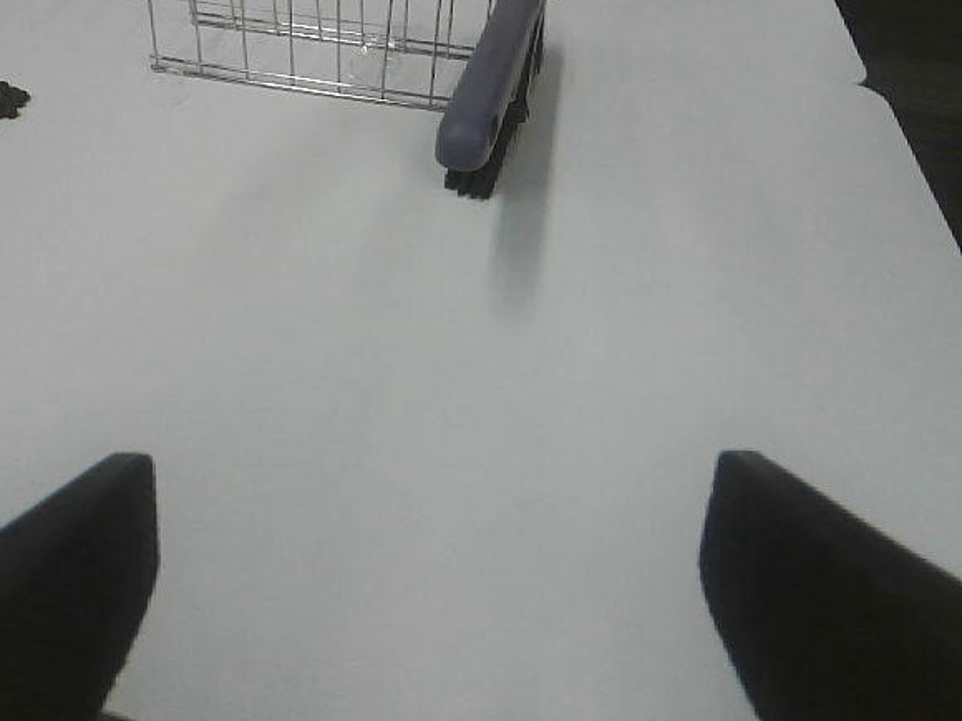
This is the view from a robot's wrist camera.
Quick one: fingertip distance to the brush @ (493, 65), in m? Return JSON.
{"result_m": 0.376}

